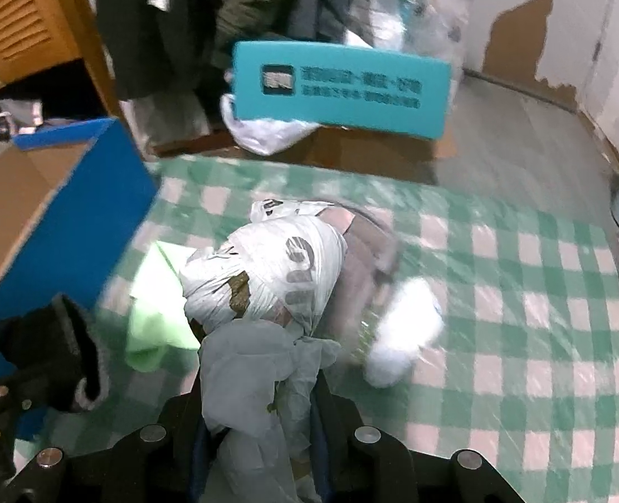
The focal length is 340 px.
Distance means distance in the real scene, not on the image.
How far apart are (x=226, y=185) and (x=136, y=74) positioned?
39.8 centimetres

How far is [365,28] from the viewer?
0.474 m

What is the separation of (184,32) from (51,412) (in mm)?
622

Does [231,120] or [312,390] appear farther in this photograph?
[231,120]

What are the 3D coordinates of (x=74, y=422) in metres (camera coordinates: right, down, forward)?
(-0.201, 0.147, 0.220)

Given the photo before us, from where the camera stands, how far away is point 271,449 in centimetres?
8.2

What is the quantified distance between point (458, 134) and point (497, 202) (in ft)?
2.821

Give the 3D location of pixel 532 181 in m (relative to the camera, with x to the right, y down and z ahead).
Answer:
(0.746, -0.245, 0.949)

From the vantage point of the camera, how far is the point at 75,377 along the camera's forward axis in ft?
0.407

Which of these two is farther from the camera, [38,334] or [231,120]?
[231,120]

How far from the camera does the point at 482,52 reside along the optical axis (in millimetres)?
1263

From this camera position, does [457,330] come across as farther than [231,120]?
No

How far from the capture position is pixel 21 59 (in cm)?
58.1

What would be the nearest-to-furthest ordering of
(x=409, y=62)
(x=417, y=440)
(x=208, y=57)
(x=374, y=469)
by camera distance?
(x=374, y=469), (x=417, y=440), (x=409, y=62), (x=208, y=57)

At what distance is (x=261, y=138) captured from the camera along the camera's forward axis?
0.546 metres

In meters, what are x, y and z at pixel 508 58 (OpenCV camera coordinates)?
(0.968, -0.916, 1.233)

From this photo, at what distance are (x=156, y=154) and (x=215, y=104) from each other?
0.215 m

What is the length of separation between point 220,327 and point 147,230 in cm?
28.3

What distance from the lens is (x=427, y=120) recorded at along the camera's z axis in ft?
1.680

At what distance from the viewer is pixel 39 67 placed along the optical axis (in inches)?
24.10

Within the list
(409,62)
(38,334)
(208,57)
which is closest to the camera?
(38,334)

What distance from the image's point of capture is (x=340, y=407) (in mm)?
89

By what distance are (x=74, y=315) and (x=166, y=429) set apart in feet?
0.355
